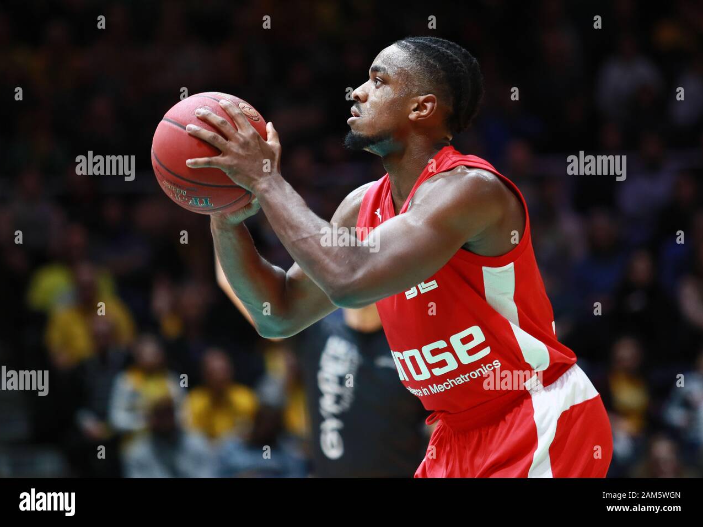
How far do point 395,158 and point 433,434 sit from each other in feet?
3.63

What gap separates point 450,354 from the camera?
3379 mm

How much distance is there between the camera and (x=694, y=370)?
720cm

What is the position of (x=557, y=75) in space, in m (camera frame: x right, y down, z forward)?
(2.09, -1.91, 9.45)

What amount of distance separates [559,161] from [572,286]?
1.37 m

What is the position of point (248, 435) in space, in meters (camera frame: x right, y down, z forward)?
(-0.79, 1.31, 7.10)

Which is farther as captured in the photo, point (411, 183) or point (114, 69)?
point (114, 69)

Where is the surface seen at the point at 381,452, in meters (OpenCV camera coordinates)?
(0.17, 1.03, 5.09)

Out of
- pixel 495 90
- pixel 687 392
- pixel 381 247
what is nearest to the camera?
pixel 381 247

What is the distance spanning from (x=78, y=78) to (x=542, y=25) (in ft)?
15.9

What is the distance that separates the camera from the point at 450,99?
3.57m

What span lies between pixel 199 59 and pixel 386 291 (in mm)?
7141

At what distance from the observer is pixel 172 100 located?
930 centimetres

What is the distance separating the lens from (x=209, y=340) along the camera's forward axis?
7854 millimetres

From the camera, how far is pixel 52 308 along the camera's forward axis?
8.18m

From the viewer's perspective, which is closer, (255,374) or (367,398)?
(367,398)

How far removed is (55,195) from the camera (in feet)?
28.8

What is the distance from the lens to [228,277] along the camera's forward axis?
3829 mm

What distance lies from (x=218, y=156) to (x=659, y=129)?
21.8 ft

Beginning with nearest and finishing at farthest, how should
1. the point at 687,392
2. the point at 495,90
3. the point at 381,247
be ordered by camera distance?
the point at 381,247
the point at 687,392
the point at 495,90

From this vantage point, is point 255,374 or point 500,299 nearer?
point 500,299
